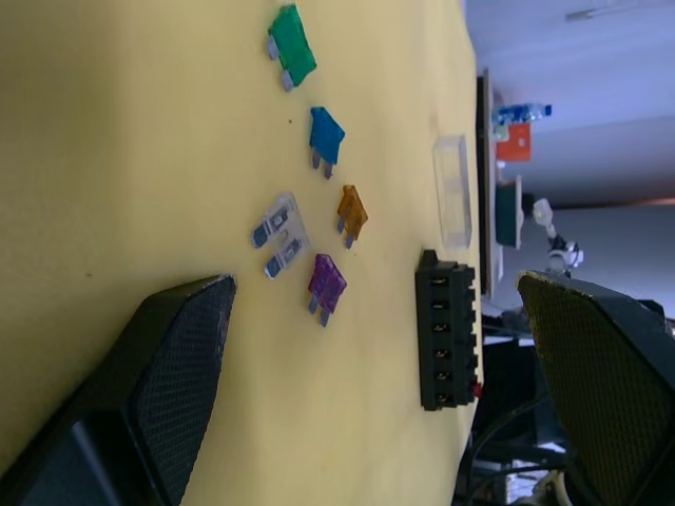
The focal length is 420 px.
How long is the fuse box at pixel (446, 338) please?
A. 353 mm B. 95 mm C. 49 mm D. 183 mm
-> B
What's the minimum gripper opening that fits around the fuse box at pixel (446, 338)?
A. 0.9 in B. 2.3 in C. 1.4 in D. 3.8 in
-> C
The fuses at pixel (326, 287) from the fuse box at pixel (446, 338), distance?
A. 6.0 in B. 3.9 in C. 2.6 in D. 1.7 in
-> A
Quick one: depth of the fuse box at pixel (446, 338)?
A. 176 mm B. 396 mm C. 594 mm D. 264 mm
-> D
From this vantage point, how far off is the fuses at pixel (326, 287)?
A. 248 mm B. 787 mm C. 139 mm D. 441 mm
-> C
